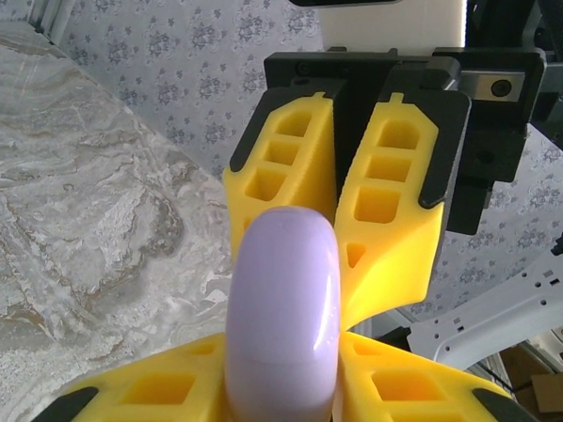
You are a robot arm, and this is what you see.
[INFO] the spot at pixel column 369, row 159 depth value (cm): 10.2
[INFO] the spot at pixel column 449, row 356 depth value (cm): 42.2
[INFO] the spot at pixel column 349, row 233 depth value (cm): 9.3
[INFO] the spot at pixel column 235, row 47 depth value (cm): 63.9
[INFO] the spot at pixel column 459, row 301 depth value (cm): 79.8
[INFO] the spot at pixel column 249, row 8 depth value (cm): 60.6
